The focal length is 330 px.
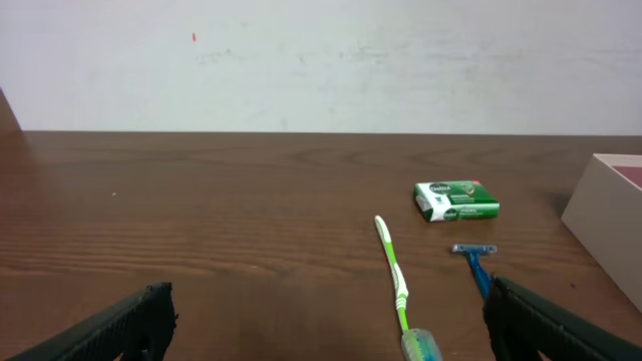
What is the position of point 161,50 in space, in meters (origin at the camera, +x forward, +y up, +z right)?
(0.531, 0.215, -0.267)

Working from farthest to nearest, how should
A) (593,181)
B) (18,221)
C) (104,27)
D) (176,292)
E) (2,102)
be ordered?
(2,102), (104,27), (18,221), (593,181), (176,292)

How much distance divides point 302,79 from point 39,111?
48.3cm

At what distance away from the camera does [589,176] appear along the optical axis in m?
0.35

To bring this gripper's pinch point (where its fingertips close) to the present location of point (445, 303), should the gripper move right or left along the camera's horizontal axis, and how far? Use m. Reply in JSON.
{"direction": "right", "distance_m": 0.111}

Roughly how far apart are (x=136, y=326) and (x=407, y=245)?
0.31m

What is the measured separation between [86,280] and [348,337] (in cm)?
25.1

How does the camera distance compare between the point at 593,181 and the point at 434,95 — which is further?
the point at 434,95

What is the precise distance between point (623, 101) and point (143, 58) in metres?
0.86

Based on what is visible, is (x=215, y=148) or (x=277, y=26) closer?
(x=277, y=26)

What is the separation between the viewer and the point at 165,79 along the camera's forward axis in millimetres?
558

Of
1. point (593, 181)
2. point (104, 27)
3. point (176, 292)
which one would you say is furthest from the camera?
point (104, 27)

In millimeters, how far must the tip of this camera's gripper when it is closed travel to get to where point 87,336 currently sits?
56

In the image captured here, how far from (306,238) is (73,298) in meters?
0.22

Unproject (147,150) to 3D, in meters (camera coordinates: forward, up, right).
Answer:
(0.544, 0.051, -0.295)

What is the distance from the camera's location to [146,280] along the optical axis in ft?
1.01

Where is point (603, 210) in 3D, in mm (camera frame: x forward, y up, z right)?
(330, -30, 287)

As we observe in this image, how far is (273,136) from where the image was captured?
0.60m

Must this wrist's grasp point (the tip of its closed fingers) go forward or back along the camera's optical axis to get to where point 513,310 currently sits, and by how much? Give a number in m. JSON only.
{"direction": "back", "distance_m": 0.019}

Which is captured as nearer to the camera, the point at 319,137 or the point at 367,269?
the point at 367,269

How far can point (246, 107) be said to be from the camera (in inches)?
23.16

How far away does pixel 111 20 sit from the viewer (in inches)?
19.91

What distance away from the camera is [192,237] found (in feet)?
1.19

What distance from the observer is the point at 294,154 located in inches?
21.21

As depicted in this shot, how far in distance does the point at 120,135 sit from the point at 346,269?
0.51 m

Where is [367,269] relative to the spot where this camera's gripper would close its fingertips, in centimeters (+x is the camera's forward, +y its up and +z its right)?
(23.1, -5.5, 4.5)

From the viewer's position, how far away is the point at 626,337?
26.7 centimetres
